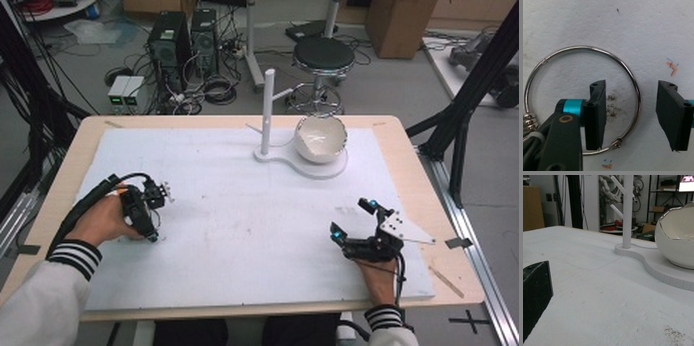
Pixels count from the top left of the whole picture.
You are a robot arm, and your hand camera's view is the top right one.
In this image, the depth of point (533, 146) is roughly 2.4 in.
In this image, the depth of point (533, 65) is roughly 4.6 in.
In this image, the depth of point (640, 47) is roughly 4.2 in.
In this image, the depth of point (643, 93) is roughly 4.5 in.
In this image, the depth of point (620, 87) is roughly 4.5 in.
